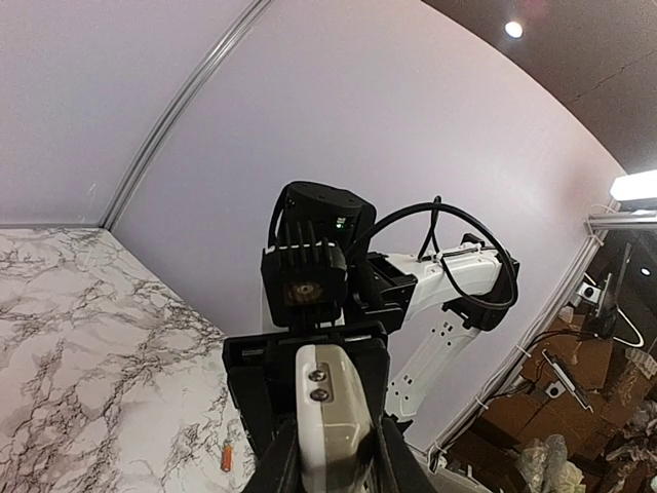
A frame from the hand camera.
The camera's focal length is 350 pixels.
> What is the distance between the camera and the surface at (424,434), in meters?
0.750 m
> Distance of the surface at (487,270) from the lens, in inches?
16.2 in
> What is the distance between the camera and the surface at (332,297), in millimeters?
169 mm
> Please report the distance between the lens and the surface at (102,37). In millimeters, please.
430 mm
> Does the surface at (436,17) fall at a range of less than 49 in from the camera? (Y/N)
Y
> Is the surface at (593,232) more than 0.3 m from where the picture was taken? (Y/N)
Y
